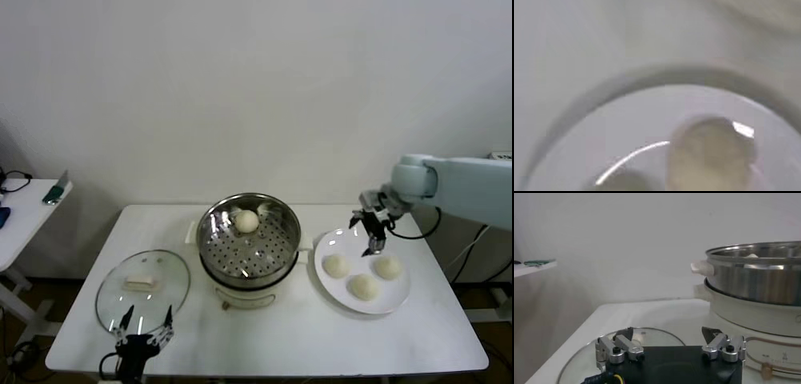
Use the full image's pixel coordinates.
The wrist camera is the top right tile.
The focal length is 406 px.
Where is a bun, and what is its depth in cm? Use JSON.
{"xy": [709, 161], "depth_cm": 39.8}
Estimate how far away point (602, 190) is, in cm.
37.6
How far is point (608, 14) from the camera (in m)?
0.393
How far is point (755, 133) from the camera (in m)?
0.398
